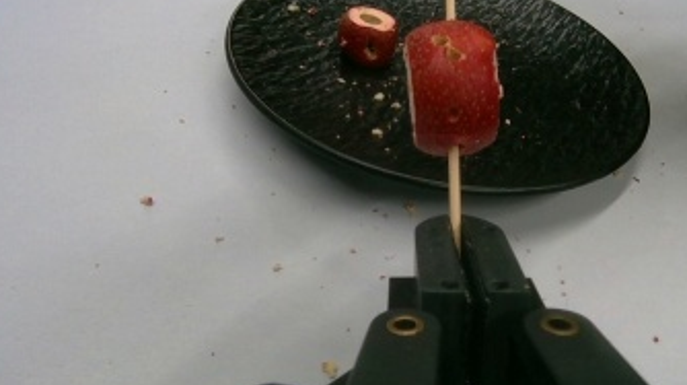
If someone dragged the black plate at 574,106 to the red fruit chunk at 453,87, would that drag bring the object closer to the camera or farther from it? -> closer
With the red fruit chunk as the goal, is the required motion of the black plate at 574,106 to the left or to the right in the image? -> left
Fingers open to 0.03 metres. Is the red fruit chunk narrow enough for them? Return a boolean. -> True
